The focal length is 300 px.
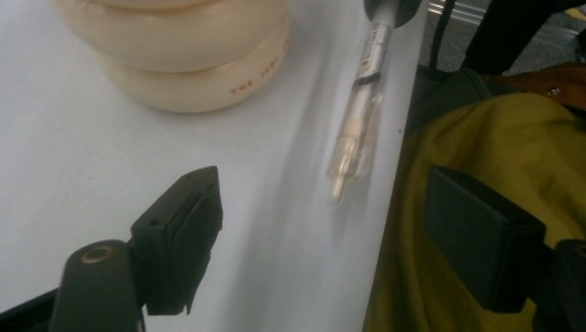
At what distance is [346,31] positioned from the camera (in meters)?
0.190

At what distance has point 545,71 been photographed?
310 mm

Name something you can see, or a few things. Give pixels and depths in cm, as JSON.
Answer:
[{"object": "pen", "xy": [360, 118], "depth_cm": 13.3}]

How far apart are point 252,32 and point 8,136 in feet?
0.451

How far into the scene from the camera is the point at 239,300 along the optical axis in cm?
13.2

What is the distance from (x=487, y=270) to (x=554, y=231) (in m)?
0.164

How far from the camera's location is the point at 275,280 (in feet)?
0.446

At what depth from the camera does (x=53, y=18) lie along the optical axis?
0.586ft

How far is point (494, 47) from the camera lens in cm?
41.1

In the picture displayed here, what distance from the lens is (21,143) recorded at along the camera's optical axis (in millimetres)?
151

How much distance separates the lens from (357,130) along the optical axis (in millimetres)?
132

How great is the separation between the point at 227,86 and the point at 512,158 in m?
0.215

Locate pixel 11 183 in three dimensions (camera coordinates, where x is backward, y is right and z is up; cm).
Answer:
(-14.4, -13.6, -0.8)

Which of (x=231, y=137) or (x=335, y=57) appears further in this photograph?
(x=335, y=57)

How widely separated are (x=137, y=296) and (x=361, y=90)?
11.6 cm

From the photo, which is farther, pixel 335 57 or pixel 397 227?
pixel 397 227

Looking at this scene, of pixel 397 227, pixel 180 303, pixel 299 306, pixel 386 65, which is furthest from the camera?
pixel 397 227

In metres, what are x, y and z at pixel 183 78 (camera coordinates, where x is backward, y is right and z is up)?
(-0.132, -0.048, 0.039)
